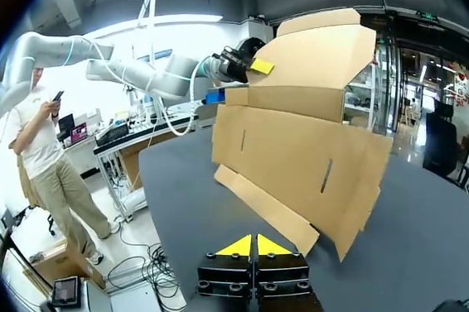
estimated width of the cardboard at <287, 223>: 4 cm
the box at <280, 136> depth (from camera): 26 cm
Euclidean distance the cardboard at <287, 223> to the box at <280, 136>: 13 cm
